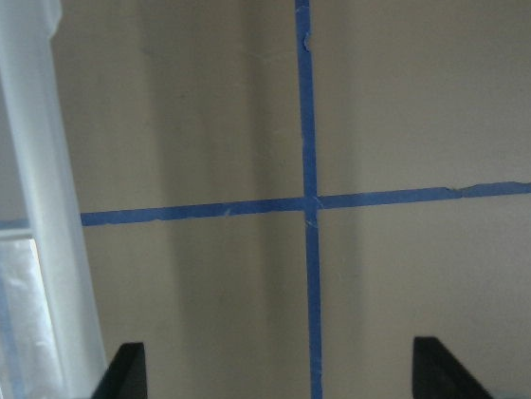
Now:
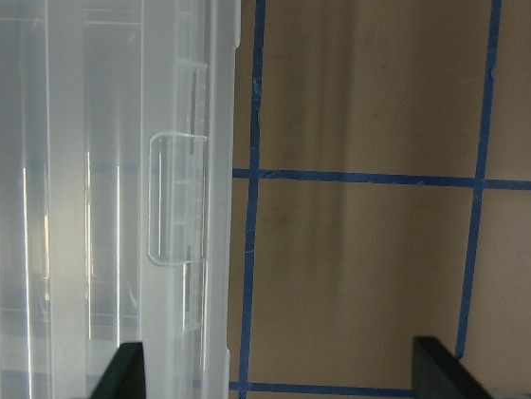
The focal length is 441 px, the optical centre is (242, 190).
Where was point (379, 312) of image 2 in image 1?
[202, 386]
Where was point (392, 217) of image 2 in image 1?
[196, 262]
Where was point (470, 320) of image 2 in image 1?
[325, 380]
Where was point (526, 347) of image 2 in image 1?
out of view
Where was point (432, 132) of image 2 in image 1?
[234, 139]
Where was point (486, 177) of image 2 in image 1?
[320, 193]
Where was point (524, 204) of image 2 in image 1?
[377, 224]
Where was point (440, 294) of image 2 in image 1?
[279, 354]
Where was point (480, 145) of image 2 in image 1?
[304, 150]
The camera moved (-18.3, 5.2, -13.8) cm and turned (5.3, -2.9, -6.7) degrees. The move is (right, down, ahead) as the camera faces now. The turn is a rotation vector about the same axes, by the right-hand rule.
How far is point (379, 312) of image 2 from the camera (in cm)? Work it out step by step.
Match in image 1: (202, 386)
Lens distortion: small
With the camera's turn undone = (202, 386) rotated by (-5.3, 2.9, 6.7) degrees = (197, 431)
Disparity in x = 197 - 379 = -182 px
Pixels from centre = 197 - 242 = -45 px
Depth = (focal length · move right - pixels from centre · move ahead) / disparity = (441 · (-18.3) - (-45) · (-13.8)) / (-182) = (-8070.3 - 621) / (-182) = -8691.3 / (-182) = 47.8 cm
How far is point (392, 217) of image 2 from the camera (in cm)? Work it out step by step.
Match in image 1: (196, 262)
Lens distortion: small
With the camera's turn undone = (196, 262) rotated by (-5.3, 2.9, 6.7) degrees = (207, 299)
Disparity in x = 207 - 392 = -185 px
Pixels from centre = 207 - 242 = -35 px
Depth = (focal length · move right - pixels from centre · move ahead) / disparity = (441 · (-18.3) - (-35) · (-13.8)) / (-185) = (-8070.3 - 483) / (-185) = -8553.3 / (-185) = 46.2 cm
